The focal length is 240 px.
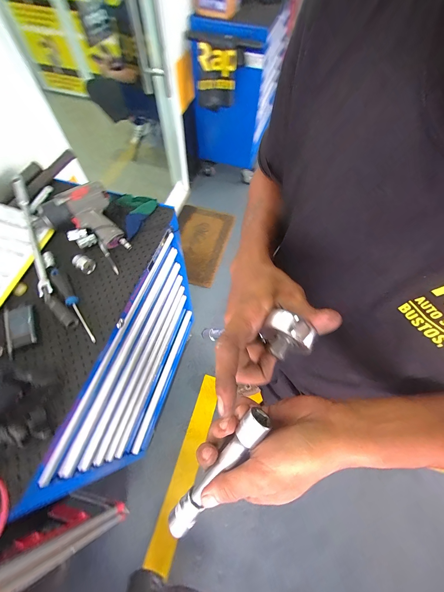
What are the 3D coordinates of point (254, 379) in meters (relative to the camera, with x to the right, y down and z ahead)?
(0.030, 0.076, 0.223)

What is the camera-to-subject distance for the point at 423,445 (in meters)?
0.211

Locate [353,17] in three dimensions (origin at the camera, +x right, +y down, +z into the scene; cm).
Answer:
(9.7, -20.4, 17.9)

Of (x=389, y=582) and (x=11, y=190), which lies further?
(x=389, y=582)

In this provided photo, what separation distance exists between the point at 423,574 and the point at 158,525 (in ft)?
4.042

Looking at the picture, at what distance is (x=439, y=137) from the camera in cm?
14.5

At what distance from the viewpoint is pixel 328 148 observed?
0.220 metres

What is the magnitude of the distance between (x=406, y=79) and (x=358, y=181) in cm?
6.2

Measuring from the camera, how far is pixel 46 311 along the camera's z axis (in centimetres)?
49.5

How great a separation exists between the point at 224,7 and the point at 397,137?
186.3 cm

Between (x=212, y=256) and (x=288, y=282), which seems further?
(x=212, y=256)

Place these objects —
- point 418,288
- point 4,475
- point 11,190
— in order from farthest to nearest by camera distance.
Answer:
point 11,190 > point 4,475 > point 418,288

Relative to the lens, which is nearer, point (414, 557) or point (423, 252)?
point (423, 252)

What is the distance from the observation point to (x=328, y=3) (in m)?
0.186

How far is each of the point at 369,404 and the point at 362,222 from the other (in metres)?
0.172

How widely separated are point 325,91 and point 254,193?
0.179m

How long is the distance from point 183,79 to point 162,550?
2369 mm

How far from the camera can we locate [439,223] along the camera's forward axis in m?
0.162

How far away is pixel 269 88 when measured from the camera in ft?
5.509

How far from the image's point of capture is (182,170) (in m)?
1.857

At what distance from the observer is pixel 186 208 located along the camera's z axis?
2058 mm

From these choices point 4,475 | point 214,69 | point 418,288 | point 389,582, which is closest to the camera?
point 418,288

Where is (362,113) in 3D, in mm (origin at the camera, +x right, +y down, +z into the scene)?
(108, -141, 188)
